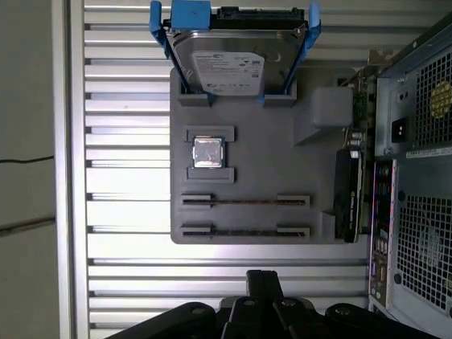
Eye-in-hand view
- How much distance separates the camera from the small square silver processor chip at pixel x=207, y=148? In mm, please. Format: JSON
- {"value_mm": 354}
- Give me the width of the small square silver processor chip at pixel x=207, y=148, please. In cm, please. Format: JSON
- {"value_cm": 3.5}
